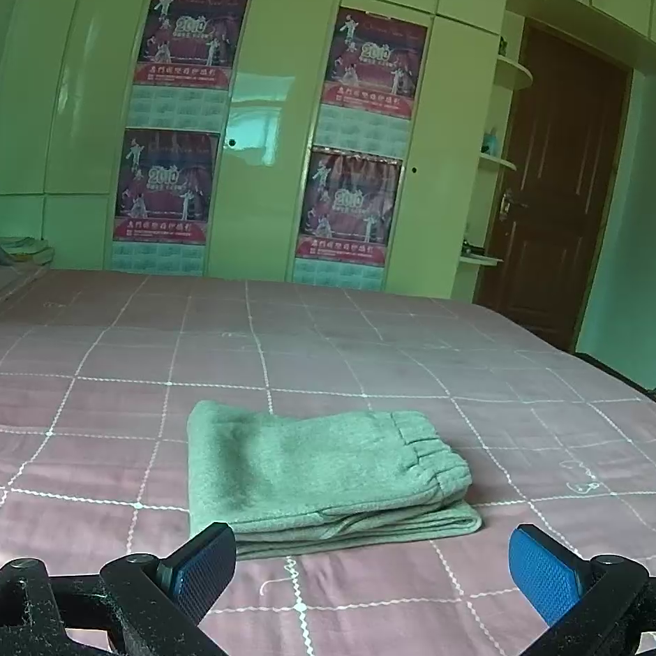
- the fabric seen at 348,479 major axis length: 332 mm
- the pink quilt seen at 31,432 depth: 638 mm
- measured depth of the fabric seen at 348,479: 618 mm
